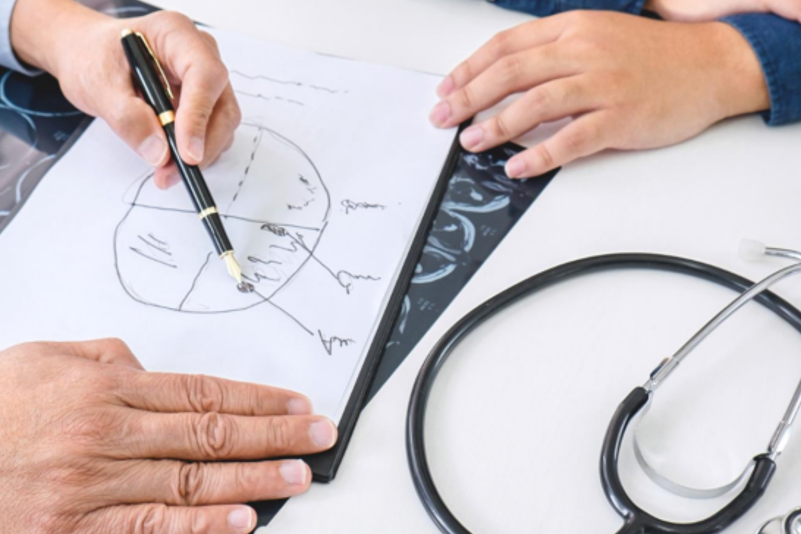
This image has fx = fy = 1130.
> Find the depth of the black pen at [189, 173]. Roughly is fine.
49 centimeters
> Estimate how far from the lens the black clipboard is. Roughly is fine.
41 centimeters
